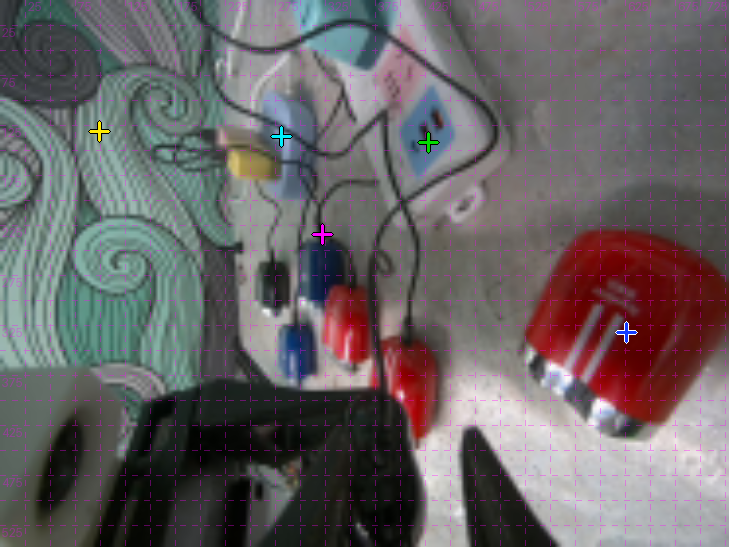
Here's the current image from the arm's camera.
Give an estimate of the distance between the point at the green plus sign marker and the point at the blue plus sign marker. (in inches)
Approximately 4.8 in.
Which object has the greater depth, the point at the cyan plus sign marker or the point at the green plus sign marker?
The point at the cyan plus sign marker is the farther one.
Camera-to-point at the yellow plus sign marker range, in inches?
It's about 22.9 in away.
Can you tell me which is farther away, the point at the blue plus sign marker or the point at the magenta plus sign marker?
Looks like the point at the magenta plus sign marker.
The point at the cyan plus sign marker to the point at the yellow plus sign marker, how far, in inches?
About 17.9 in, straight-line.
